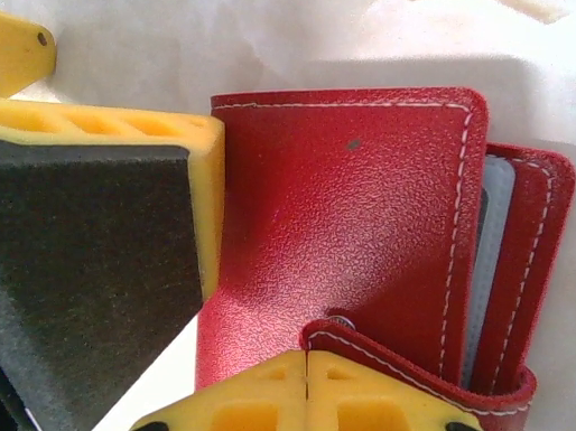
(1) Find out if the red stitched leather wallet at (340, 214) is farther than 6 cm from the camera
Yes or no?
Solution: yes
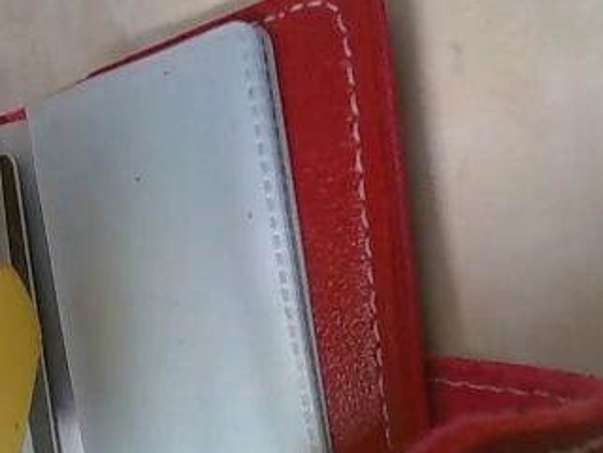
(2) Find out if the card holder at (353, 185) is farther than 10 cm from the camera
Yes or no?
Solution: no
